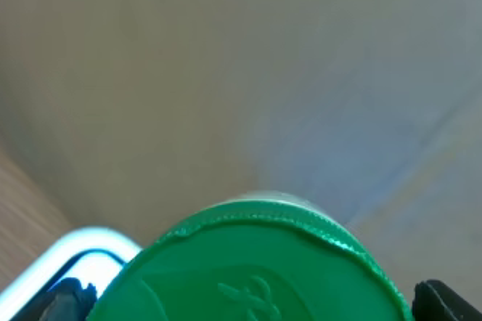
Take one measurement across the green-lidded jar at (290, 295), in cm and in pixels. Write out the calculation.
Physical size ~ 4.9 cm
Opposite edges: (103, 295), (399, 295)
Size in pixels = 399 - 103 = 296 px
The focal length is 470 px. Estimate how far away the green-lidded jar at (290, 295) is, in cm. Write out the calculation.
Depth = focal length * physical size / size in pixels = 470 * 4.9 / 296 = 7.8 cm
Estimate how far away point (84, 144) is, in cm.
32.8
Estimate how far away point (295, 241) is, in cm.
7.7
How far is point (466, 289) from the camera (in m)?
0.227
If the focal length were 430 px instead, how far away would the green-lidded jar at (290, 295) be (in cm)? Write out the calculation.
Depth = focal length * physical size / size in pixels = 430 * 4.9 / 296 = 7.1 cm
